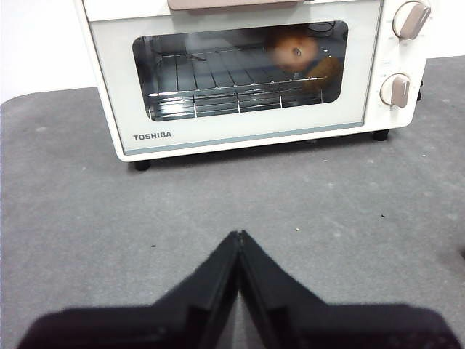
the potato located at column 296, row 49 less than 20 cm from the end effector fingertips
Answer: no
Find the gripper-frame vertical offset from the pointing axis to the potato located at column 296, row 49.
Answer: up: 7.2 cm
